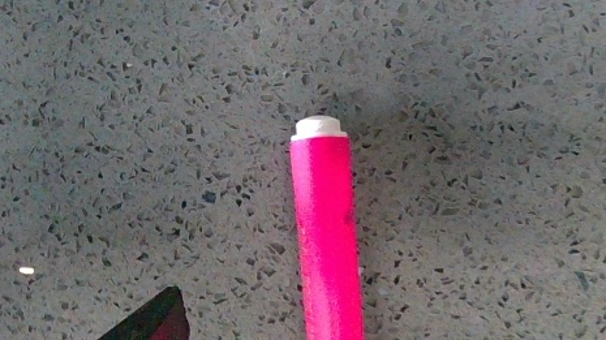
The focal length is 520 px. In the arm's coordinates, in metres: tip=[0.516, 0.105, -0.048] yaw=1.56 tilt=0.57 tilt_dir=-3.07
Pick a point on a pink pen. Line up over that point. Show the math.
Pink pen: at (322, 172)
Where the gripper would land: (382, 277)
Error right in the image ≈ -0.015 m
Error up in the image ≈ 0.028 m
Image right, in the arm's axes = (cos(yaw), sin(yaw)) = (cos(1.56), sin(1.56)) = (0.011, 1.000)
Image up, in the arm's axes = (-sin(yaw), cos(yaw)) = (-1.000, 0.011)
Move = error right · image right + error up · image up = -0.015 · (0.011, 1.000) + 0.028 · (-1.000, 0.011) = (-0.028, -0.015) m
Target = tip + move = (0.516, 0.105) + (-0.028, -0.015) = (0.488, 0.090) m
Length of the move = √((-0.028)² + (-0.015)²) = 0.032 m
Already lined up (within 0.02 m)? 0.032 ≥ 0.02, so no
